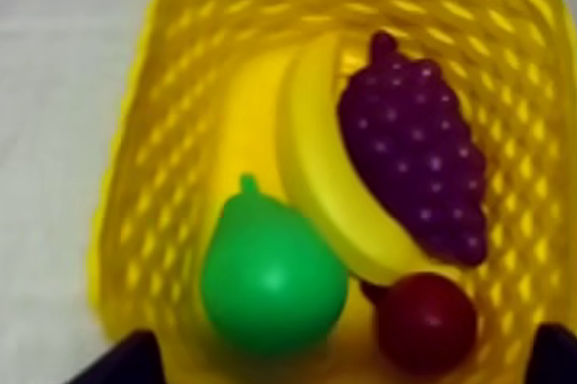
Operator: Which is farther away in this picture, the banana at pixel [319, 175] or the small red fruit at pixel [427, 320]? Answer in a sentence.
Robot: For the banana at pixel [319, 175] versus the small red fruit at pixel [427, 320], the deeper object is the banana.
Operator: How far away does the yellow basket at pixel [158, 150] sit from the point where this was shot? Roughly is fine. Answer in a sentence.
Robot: The distance between the lens and the yellow basket at pixel [158, 150] is 10 inches.
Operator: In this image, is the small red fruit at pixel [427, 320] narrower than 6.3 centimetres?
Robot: Yes
